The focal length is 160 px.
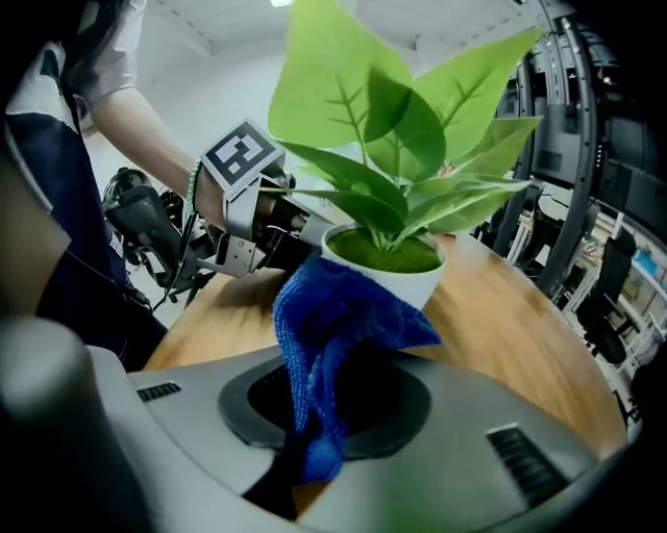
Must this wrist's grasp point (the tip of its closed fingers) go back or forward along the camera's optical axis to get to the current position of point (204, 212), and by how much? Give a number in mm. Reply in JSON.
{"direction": "forward", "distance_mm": 31}

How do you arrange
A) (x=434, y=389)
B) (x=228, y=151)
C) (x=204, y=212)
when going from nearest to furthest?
(x=434, y=389)
(x=228, y=151)
(x=204, y=212)

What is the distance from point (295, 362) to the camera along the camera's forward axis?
70 millimetres

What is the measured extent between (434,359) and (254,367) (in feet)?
0.480

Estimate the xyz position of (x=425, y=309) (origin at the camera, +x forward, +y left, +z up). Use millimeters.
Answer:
(168, -112, -52)

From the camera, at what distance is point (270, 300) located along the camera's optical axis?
0.183 m

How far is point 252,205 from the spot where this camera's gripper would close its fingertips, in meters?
0.124

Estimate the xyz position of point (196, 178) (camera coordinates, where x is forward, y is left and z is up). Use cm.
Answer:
(12.1, 14.1, 9.2)

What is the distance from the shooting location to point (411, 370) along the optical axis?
0.061m

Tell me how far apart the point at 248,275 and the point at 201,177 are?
0.149 m

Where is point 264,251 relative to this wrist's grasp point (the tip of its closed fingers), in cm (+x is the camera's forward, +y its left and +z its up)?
(5.4, 6.6, 6.9)

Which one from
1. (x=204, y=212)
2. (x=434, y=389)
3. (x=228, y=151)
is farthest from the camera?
(x=204, y=212)

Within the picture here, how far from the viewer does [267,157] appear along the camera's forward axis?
0.387 feet

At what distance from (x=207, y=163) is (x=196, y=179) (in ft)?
0.090

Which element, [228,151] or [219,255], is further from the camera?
[219,255]

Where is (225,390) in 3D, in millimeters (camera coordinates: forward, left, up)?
(44, 41, -48)

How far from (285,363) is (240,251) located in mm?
124

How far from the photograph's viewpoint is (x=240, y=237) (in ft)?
0.465

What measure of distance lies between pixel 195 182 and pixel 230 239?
0.076m

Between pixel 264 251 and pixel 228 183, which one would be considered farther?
pixel 264 251

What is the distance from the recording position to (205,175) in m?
0.119

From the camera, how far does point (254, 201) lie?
0.124 metres

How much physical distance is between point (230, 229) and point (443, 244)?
0.410 meters

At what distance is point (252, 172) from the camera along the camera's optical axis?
0.118m

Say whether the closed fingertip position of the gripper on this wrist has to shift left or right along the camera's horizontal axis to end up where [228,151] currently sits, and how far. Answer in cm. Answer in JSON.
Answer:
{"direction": "left", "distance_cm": 8.9}

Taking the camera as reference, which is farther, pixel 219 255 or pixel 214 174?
pixel 219 255

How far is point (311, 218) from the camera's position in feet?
0.496
